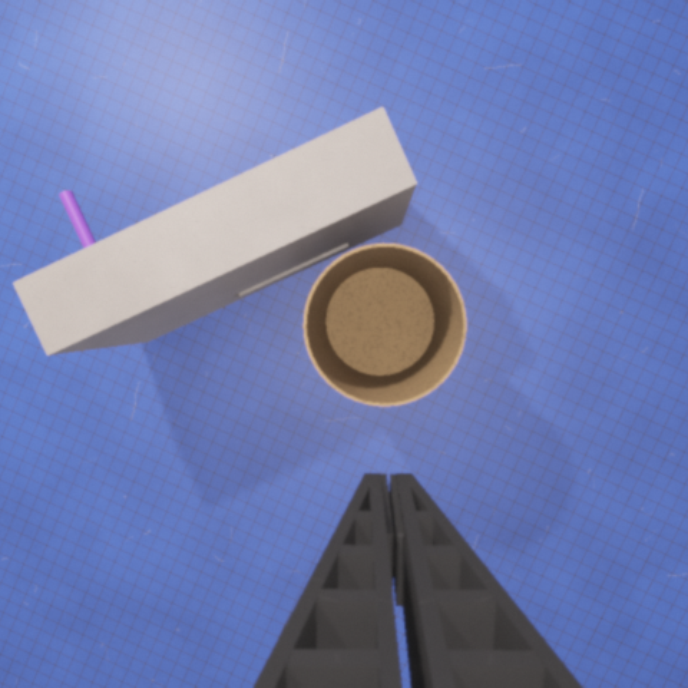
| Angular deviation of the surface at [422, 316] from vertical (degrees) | 90 |
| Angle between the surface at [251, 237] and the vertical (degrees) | 90 |
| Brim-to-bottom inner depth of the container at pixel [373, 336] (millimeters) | 100 |
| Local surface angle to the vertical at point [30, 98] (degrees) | 90 |
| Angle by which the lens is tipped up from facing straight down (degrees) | 4 |
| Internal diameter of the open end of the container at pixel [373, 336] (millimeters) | 66 |
